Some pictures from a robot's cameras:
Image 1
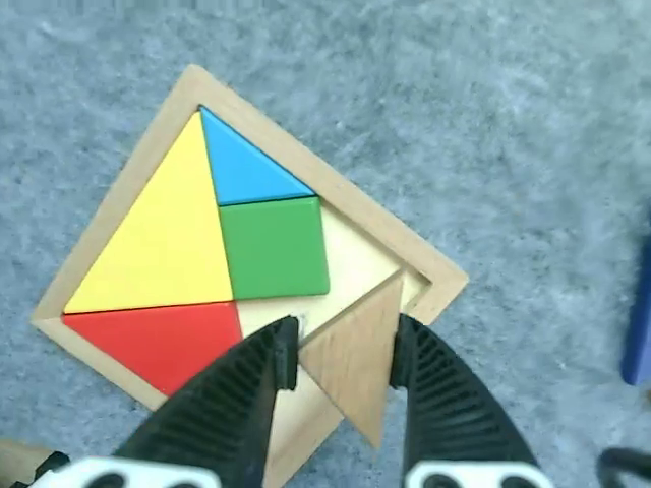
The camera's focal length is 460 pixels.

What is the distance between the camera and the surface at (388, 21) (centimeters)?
15
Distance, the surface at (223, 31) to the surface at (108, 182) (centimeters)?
7
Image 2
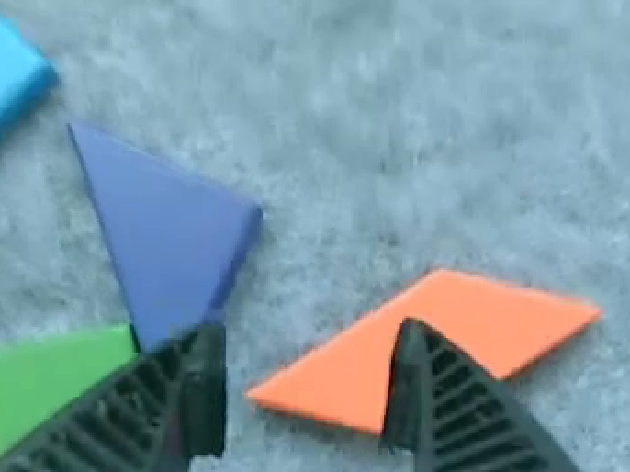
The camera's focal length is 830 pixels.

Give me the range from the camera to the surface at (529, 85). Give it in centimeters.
20
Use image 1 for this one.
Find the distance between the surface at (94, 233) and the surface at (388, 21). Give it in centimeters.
13
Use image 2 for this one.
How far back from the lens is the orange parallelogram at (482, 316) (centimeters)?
18
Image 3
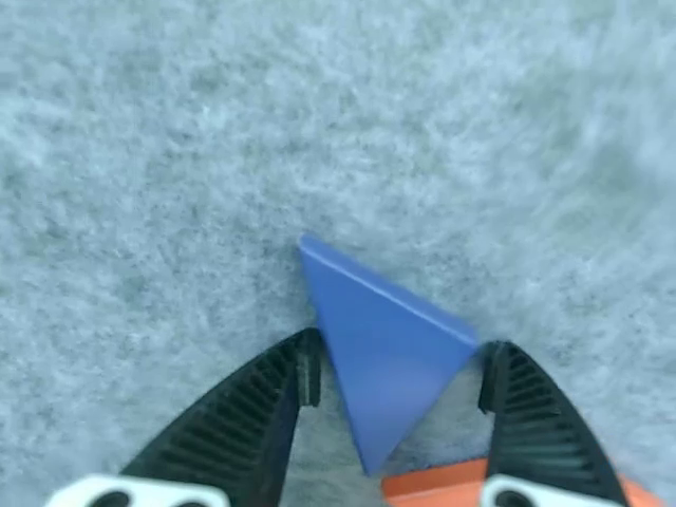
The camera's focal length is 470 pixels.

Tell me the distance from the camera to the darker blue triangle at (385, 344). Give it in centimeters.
10
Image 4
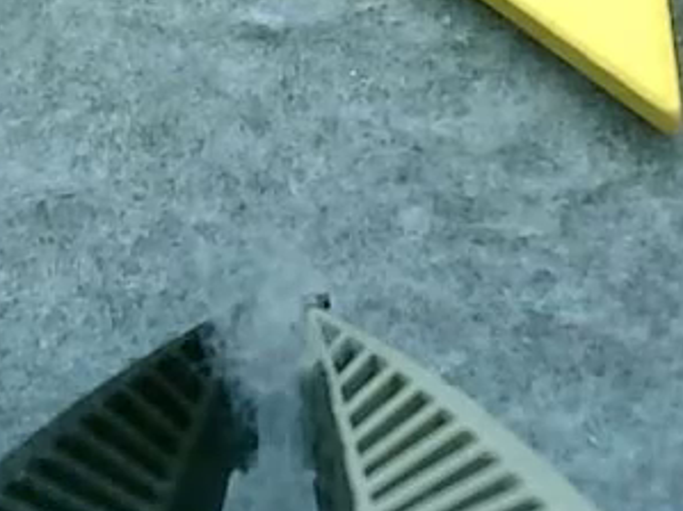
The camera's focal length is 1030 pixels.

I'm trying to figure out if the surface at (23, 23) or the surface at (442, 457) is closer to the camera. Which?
surface at (442, 457)
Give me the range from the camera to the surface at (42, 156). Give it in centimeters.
16
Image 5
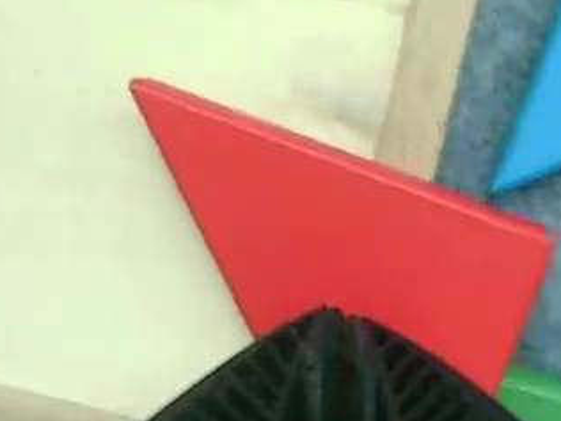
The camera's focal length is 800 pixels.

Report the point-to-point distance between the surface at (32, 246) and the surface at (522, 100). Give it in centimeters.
8
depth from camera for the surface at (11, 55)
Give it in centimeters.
13
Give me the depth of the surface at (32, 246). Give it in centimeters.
14
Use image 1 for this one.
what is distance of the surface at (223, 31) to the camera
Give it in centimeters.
16
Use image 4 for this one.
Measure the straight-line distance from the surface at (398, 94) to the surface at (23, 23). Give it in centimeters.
6
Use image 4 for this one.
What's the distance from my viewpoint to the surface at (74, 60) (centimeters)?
16
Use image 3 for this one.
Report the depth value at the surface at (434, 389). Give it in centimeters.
11
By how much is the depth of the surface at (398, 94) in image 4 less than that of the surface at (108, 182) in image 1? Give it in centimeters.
2
